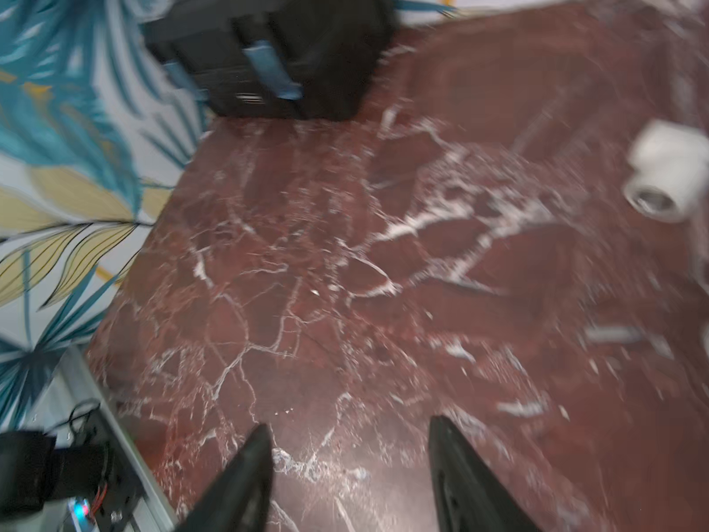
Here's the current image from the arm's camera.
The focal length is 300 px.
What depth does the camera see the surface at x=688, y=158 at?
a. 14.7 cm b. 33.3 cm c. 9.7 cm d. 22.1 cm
d.
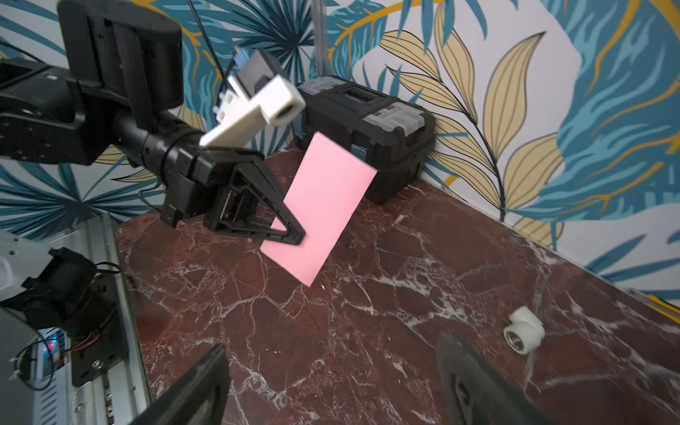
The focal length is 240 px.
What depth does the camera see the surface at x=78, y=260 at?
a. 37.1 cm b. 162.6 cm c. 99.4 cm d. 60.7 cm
a.
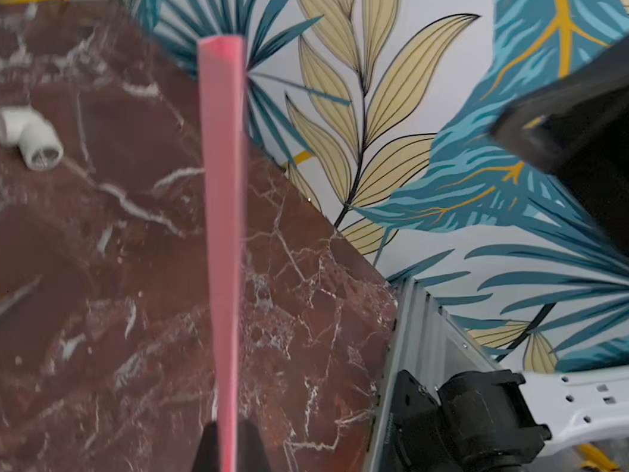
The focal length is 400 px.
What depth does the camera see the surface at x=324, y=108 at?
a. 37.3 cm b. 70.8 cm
b.
